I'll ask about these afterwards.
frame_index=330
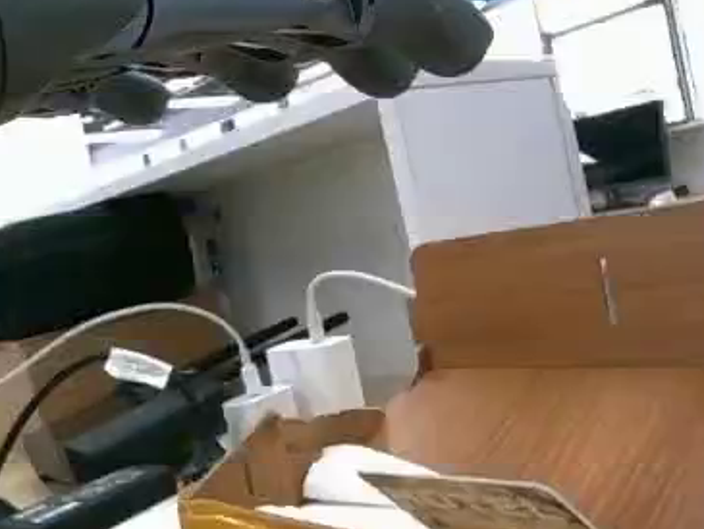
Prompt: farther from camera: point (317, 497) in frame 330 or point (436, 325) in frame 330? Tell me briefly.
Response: I think point (436, 325) in frame 330.

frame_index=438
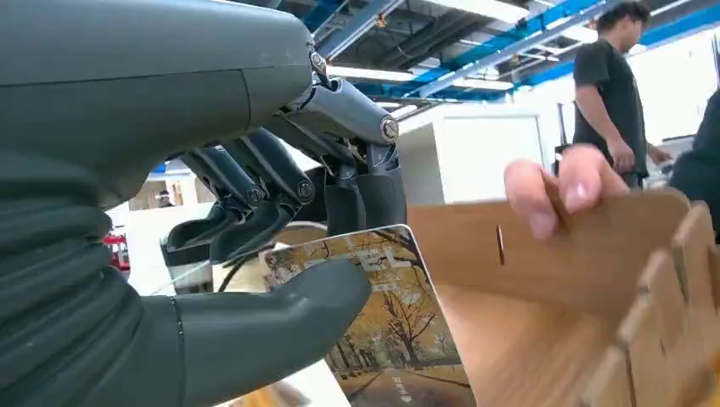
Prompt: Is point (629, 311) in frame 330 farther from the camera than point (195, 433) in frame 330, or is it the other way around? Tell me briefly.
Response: My answer is point (195, 433) in frame 330.

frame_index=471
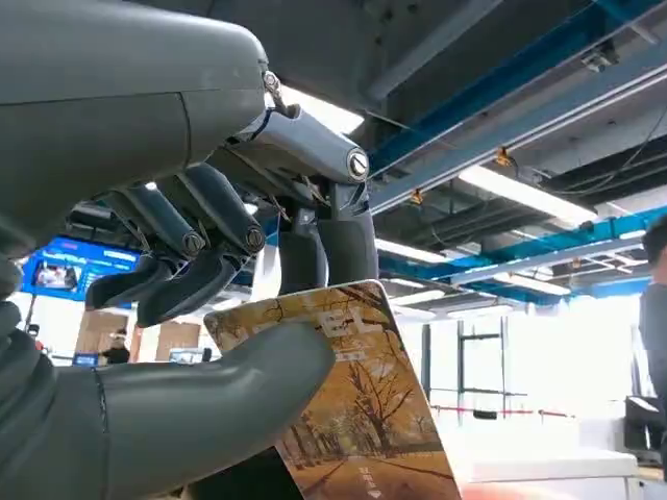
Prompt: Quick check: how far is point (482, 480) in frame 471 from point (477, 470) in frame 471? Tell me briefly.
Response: roughly 1.0 cm

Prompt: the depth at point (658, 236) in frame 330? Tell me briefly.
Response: About 32.3 cm.

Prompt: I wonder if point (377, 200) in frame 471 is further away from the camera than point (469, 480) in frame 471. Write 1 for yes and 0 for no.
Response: 1

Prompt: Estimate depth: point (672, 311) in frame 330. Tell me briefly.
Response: About 32.5 cm from the camera.

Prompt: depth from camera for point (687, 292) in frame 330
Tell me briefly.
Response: Roughly 32.0 cm.

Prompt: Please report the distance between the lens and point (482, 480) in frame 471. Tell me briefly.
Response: The depth is 32.7 cm.

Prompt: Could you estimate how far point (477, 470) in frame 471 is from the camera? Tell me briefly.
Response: It's 32.4 cm away.

